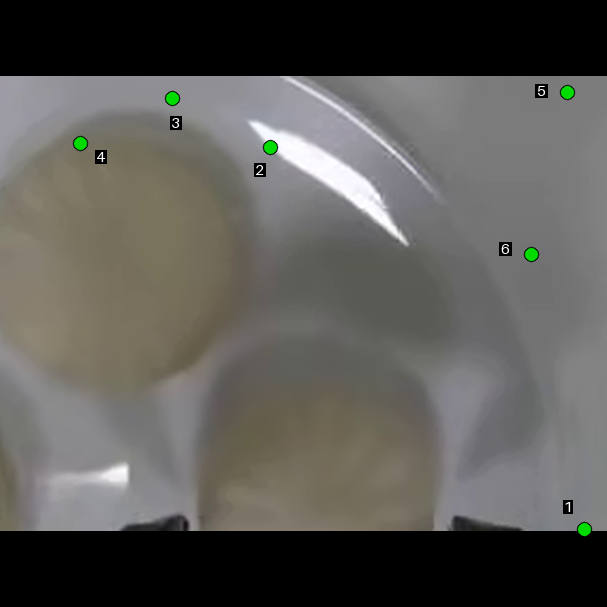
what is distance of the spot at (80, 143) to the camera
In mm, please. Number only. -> 230
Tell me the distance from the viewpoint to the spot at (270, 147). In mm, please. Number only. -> 238
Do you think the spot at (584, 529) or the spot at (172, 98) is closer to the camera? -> spot at (172, 98)
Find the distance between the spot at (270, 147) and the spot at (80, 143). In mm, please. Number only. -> 62
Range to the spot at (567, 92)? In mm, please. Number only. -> 270
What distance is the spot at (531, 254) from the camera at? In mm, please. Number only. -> 266
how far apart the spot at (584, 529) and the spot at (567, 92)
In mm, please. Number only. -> 167
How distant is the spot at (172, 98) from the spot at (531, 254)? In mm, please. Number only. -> 141
